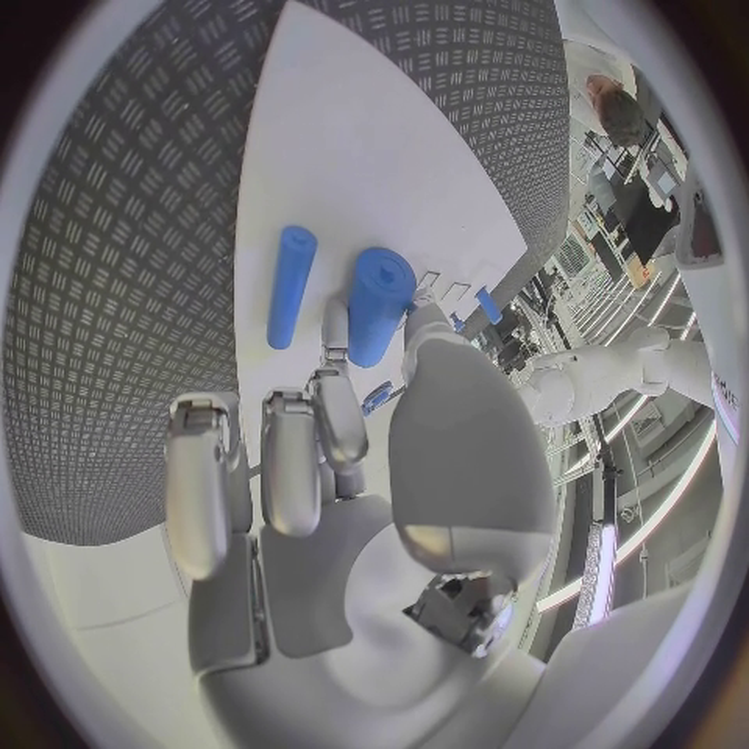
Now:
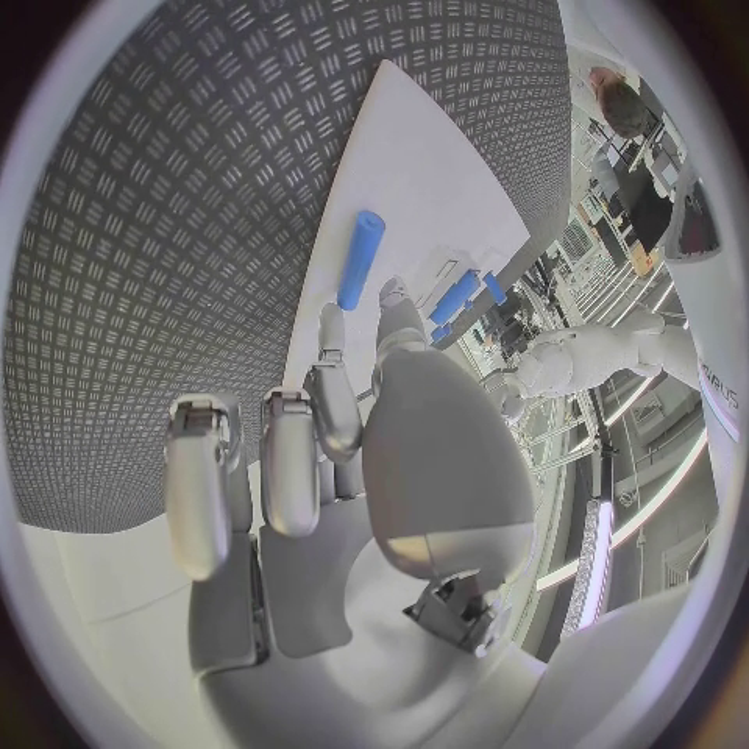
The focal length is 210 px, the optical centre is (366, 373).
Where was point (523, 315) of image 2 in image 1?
[521, 333]
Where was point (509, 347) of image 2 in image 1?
[507, 365]
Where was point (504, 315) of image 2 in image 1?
[502, 333]
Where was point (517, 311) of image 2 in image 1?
[514, 328]
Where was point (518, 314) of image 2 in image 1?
[516, 331]
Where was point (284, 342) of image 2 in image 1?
[233, 371]
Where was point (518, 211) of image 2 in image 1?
[514, 217]
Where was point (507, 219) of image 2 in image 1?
[502, 226]
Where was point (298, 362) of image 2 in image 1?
[256, 392]
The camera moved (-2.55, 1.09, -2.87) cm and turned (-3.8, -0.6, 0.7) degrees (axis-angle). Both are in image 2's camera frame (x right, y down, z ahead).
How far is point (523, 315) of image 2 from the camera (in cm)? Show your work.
Same point in image 1: (521, 333)
Lens distortion: too large to triangulate
Depth by eye: about 149.6 cm
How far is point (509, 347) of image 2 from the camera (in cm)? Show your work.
Same point in image 1: (507, 365)
Lens distortion: too large to triangulate
Depth by eye: about 157.4 cm
